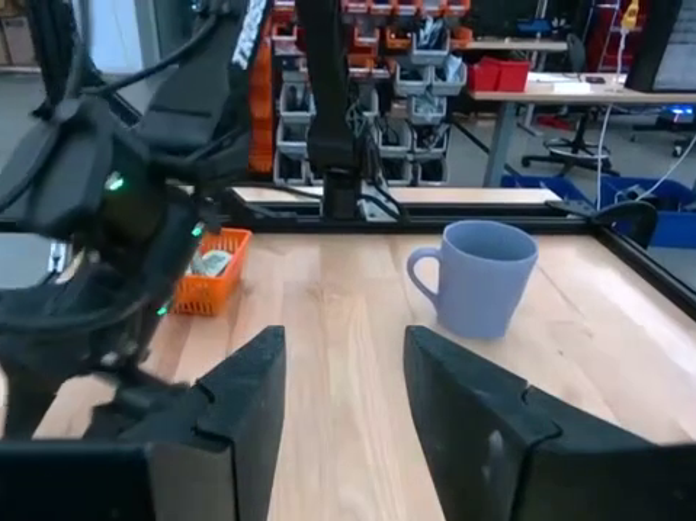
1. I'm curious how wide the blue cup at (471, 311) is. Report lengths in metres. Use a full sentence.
The span of the blue cup at (471, 311) from edge to edge is 0.104 m.
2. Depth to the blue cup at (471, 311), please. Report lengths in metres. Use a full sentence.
The z-distance from the camera to the blue cup at (471, 311) is 0.452 m.
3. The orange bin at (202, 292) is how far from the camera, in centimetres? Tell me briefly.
The orange bin at (202, 292) sits 48.5 cm from the camera.
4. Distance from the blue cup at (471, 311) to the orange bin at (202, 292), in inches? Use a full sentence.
The straight-line distance between the orange bin at (202, 292) and the blue cup at (471, 311) is 10.5 in.
